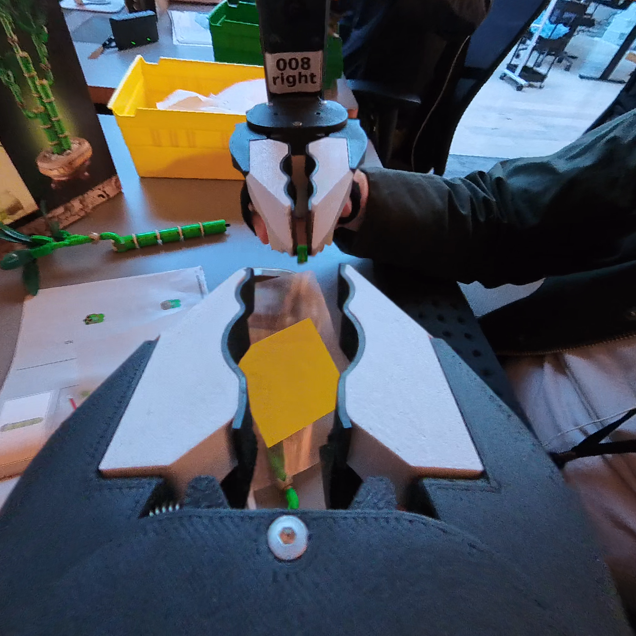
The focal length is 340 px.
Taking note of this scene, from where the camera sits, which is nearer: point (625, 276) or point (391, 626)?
point (391, 626)

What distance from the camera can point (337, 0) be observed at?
0.721 metres

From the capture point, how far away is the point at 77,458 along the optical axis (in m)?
0.064

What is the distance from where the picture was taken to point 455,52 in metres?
0.939

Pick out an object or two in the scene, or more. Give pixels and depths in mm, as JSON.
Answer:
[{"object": "open instruction booklet", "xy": [103, 316], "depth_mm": 333}, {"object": "green segmented bamboo stalk", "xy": [138, 239], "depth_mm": 387}, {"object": "yellow bin", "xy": [173, 131], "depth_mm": 436}]

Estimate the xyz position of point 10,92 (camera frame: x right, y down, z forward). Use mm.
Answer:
(-293, -214, 295)

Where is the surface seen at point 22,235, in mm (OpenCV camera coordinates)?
(-308, -86, 331)

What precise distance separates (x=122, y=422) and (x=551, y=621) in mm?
76

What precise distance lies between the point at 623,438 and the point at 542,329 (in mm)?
119

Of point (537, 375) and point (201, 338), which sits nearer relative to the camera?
point (201, 338)

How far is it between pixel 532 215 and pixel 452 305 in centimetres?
12.2

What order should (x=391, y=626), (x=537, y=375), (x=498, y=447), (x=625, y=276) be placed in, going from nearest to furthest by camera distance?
(x=391, y=626) → (x=498, y=447) → (x=625, y=276) → (x=537, y=375)

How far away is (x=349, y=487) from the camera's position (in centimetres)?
26.9

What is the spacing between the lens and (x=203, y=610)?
0.045m

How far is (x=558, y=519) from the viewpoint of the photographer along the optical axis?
0.196 feet

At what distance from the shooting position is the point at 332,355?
34.4 cm

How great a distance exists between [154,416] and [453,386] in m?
0.067

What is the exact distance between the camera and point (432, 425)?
0.074 meters
